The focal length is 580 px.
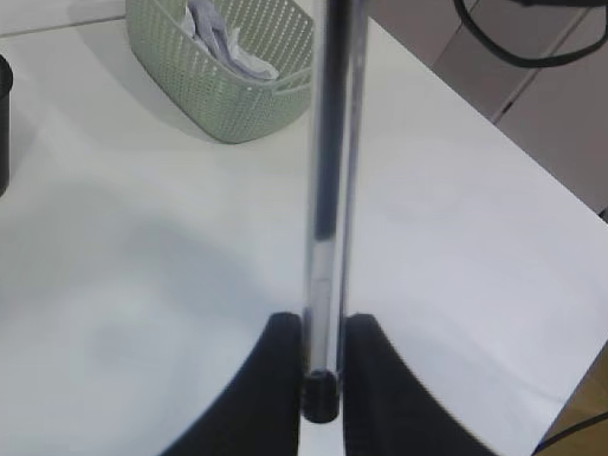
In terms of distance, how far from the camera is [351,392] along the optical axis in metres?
0.102

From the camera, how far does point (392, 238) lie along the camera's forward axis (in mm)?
589

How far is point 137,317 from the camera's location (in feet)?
1.431

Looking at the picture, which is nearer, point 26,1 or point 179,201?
point 179,201

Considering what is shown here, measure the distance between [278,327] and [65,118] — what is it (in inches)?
19.02

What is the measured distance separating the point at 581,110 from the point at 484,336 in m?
1.371

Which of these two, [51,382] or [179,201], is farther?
[179,201]

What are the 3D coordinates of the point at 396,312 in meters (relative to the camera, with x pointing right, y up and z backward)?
(0.084, -0.077, -0.531)

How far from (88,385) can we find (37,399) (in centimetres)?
3.1

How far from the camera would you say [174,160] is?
1.789ft

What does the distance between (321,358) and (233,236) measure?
398mm

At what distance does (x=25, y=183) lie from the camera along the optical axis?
473mm

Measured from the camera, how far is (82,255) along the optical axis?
45.1 centimetres

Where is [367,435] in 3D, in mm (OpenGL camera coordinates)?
(9, -30, -85)

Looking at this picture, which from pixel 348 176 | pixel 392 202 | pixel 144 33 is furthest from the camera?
pixel 392 202

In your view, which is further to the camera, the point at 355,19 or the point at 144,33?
the point at 144,33

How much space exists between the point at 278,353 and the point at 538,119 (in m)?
1.870

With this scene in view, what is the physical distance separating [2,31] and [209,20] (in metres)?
0.201

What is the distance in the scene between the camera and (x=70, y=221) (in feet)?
1.528

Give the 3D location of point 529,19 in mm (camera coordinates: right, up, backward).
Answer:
(656, 608, -1674)

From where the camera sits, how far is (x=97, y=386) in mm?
396

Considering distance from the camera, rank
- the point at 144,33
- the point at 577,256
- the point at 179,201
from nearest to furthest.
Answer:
1. the point at 179,201
2. the point at 144,33
3. the point at 577,256

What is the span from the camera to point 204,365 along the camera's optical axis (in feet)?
1.417
